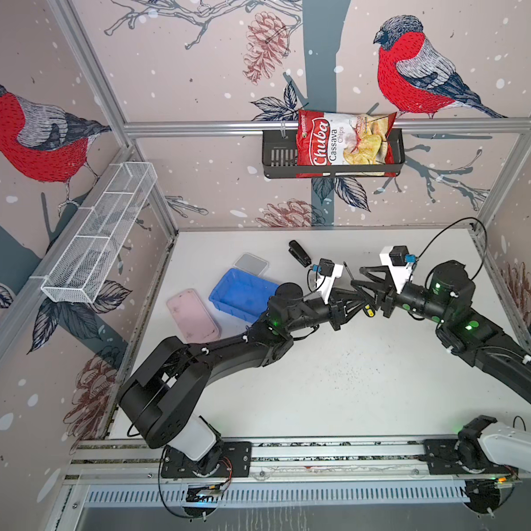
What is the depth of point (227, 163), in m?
1.063
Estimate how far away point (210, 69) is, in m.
0.856
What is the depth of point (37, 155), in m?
0.680
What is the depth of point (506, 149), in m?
1.023
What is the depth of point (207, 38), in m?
0.800
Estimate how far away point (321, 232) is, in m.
1.265
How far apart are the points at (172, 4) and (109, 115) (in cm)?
34.1
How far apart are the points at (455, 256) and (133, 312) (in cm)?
112.1
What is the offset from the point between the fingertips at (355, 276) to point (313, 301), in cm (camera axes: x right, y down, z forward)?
-9.3, 5.5, -0.3
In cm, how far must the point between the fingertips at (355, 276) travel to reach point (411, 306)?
13.7
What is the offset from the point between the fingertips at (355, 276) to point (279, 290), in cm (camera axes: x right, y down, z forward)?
-16.2, 2.4, -6.7
